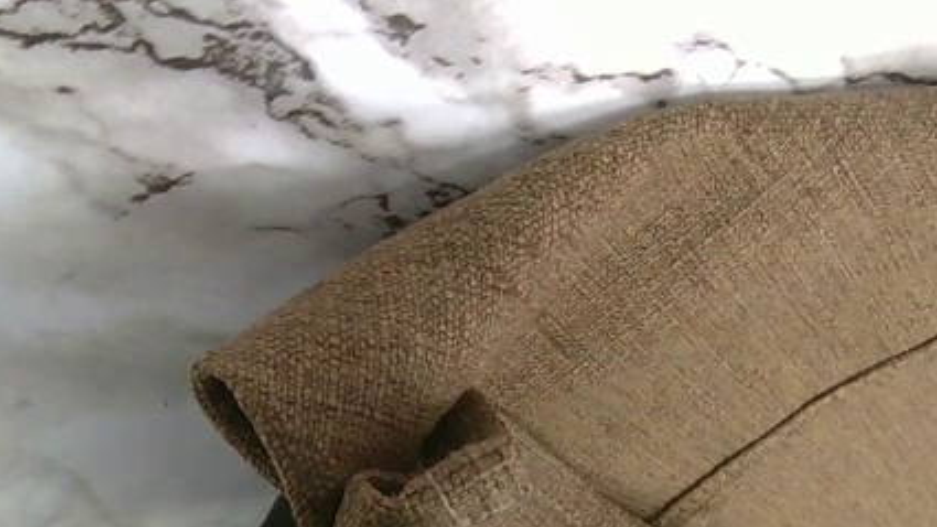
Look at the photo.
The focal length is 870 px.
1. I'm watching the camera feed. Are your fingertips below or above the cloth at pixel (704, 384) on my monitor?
The fingertips appear below the cloth at pixel (704, 384) in the image.
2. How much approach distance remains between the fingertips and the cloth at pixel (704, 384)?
Around 32 mm to go.
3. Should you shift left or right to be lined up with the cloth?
right
